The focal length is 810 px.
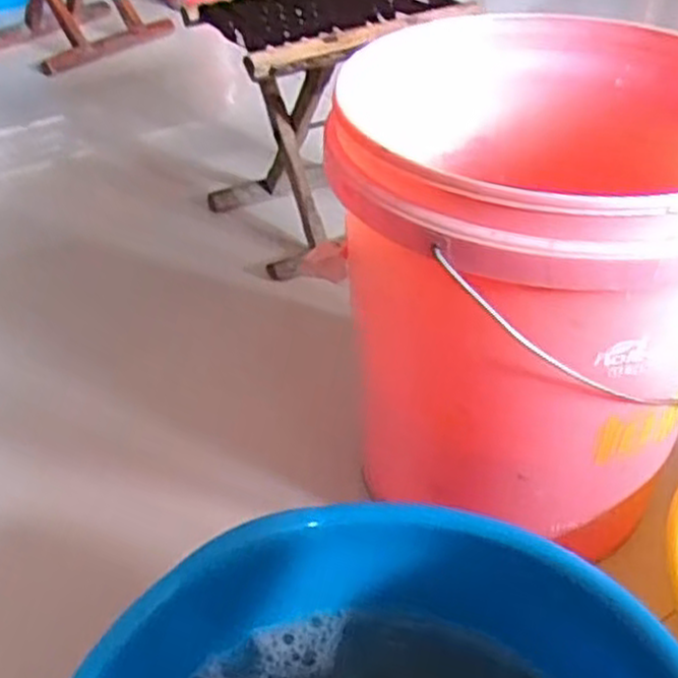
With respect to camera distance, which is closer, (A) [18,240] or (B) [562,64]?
(B) [562,64]

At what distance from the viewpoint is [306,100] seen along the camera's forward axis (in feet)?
3.142

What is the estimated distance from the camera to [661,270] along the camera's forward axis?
1.428 feet

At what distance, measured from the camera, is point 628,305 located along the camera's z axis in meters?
0.456

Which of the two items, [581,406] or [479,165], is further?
[479,165]

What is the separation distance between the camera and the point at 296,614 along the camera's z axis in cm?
53.2

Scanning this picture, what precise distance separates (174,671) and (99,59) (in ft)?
4.434

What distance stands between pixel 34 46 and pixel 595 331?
62.65 inches

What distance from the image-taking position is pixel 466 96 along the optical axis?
2.309 ft

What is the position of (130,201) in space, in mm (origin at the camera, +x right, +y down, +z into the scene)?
(-302, -199, 1183)

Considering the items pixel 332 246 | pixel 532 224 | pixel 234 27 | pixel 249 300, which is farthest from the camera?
pixel 249 300

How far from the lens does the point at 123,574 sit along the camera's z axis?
67.5cm

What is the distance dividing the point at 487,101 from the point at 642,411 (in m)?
0.320

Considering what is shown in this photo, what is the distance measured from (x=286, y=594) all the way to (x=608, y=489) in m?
0.243

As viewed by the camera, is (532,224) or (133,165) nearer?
(532,224)

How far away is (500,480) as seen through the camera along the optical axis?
57.8 centimetres

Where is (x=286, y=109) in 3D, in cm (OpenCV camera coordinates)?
(-6.5, -28.2, 99.6)

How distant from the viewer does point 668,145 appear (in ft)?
2.125

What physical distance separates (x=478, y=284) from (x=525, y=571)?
0.181 metres

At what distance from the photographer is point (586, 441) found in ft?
1.788

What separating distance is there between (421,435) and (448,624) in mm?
134

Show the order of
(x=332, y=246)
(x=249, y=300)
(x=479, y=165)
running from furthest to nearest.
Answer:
(x=249, y=300) → (x=479, y=165) → (x=332, y=246)

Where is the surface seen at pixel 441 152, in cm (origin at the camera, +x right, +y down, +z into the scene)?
(9.4, -17.1, 74.1)
